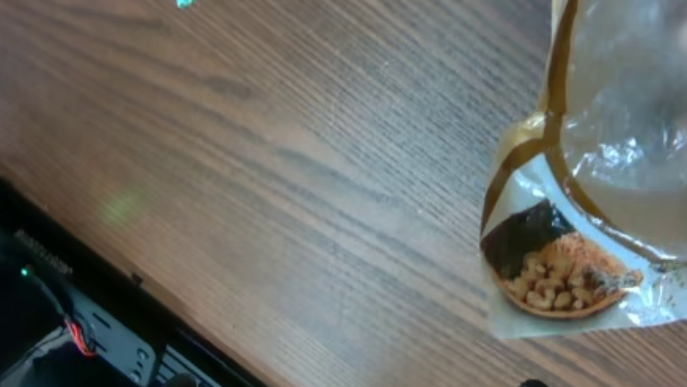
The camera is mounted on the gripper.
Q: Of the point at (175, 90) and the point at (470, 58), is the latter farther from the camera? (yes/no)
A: No
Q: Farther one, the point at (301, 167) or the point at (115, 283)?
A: point at (115, 283)
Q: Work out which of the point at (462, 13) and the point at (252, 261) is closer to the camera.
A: point at (462, 13)
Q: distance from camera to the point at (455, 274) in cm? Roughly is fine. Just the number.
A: 21
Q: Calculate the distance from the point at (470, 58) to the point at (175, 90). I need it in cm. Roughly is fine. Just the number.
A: 14
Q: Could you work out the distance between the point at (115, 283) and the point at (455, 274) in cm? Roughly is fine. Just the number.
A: 25
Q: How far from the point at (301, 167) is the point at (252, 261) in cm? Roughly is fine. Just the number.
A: 8
